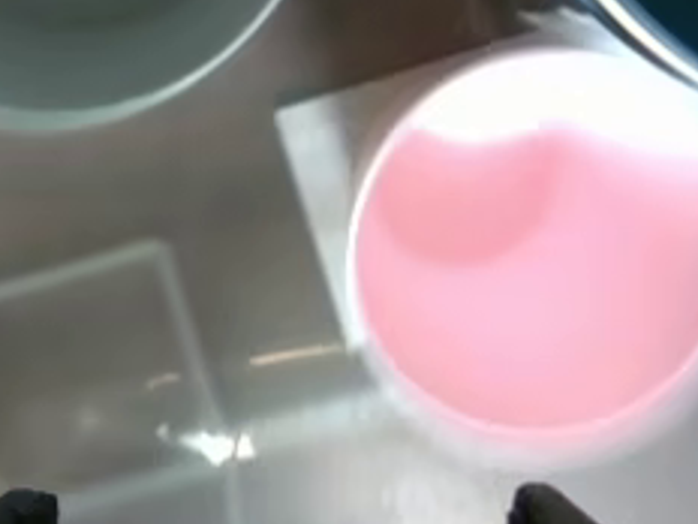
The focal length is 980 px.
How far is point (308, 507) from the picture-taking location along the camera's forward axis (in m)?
0.301

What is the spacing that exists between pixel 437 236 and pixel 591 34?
0.068m

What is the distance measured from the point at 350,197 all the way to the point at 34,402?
0.111 m

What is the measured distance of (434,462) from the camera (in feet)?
0.983

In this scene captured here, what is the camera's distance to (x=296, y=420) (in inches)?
11.52

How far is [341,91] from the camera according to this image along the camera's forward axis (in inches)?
10.41

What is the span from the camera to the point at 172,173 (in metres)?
0.270

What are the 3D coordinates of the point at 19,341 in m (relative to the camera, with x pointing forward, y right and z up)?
(0.279, -0.096, -0.023)

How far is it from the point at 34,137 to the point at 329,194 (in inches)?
3.30

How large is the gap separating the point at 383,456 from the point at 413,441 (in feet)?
0.033

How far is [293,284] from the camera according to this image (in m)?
0.281

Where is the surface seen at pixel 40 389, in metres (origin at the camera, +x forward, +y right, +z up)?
(0.284, -0.091, -0.038)

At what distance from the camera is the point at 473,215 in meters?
0.273

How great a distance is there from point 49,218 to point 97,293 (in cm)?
2.6

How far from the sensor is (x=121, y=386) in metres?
0.285

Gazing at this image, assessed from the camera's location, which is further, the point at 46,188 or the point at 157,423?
the point at 157,423

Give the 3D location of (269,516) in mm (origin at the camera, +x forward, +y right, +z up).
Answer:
(301, -25, -77)

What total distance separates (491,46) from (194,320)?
0.371 feet

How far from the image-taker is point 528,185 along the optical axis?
271mm
